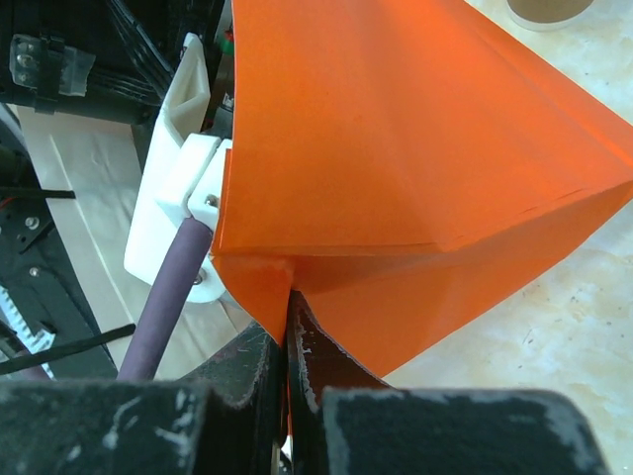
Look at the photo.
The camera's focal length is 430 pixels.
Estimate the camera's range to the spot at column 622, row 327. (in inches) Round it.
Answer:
11 inches
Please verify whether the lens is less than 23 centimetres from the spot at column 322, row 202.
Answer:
Yes
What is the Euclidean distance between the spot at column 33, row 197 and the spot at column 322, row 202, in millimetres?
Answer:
454 millimetres
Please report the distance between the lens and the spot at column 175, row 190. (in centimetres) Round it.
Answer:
11 centimetres
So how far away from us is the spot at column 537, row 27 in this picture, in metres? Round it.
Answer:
0.36 metres
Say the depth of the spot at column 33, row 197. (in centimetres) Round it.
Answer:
44 centimetres
